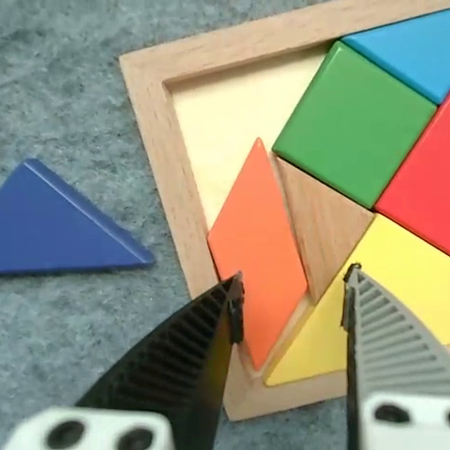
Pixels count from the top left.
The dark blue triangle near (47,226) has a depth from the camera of 12.7 cm.
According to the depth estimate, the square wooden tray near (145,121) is 12.3 cm from the camera.
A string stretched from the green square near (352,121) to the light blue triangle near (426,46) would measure 2.9 cm.
